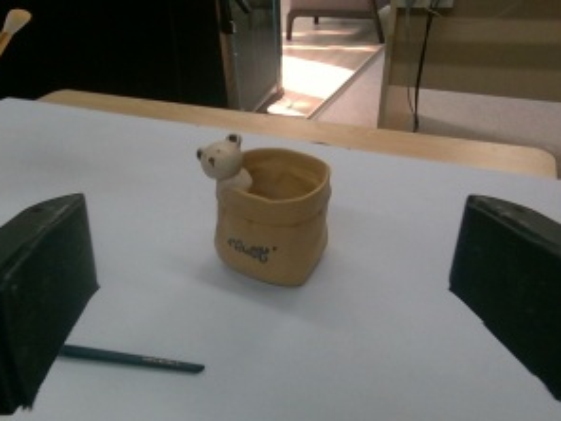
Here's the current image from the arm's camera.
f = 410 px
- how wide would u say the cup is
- 0.072 m
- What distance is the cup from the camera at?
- 0.262 m
